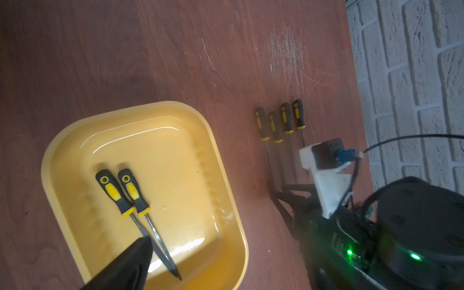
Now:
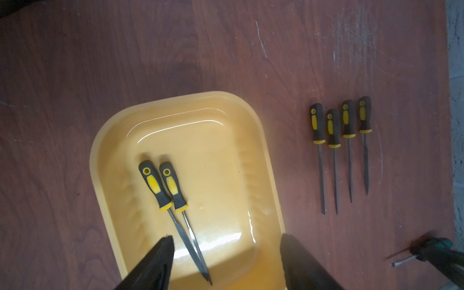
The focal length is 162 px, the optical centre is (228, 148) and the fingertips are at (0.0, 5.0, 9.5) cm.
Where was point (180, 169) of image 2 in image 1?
[139, 175]
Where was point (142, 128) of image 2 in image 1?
[97, 139]
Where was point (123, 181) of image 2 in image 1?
[79, 192]
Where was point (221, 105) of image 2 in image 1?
[176, 113]
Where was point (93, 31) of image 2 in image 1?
[34, 46]
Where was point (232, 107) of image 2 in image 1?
[185, 114]
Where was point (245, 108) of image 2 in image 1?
[195, 114]
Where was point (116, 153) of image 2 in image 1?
[69, 165]
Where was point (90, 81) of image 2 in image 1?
[34, 96]
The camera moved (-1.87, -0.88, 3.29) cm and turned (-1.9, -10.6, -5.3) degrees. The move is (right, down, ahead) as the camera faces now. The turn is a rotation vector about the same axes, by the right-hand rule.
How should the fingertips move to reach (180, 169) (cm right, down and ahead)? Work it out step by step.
Same point in image 1: (139, 175)
Lens distortion: small
With the camera's turn undone = (139, 175) rotated by (1.9, 10.6, 5.3) degrees = (173, 161)
Disparity in y = 161 - 169 = -8 px, too small to triangulate
Depth by eye ≈ 21.8 cm
Right of the camera = (x - centre x) · depth / focal length = (180 - 228) · 21.8 / 162 = -6.5 cm
Down from the camera = (y - centre y) · depth / focal length = (169 - 148) · 21.8 / 162 = 2.8 cm
Offset = (right, down, depth) - fingertips = (-6.5, 2.8, 21.8) - (0.0, 5.0, 9.5) = (-6.5, -2.2, 12.3) cm
If I closed now, would that point be between the fingertips? no
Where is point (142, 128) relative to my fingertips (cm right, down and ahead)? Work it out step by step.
Same point in image 1: (97, 139)
Lens distortion: small
With the camera's turn undone = (97, 139) rotated by (1.9, 10.6, 5.3) degrees = (142, 126)
Disparity in y = 126 - 128 = -2 px, too small to triangulate
Depth by eye ≈ 19.2 cm
Right of the camera ≈ -10.3 cm
Down from the camera ≈ -2.2 cm
Offset = (right, down, depth) - fingertips = (-10.3, -2.2, 19.2) - (0.0, 5.0, 9.5) = (-10.3, -7.2, 9.7) cm
If I closed now, would that point be between the fingertips? no
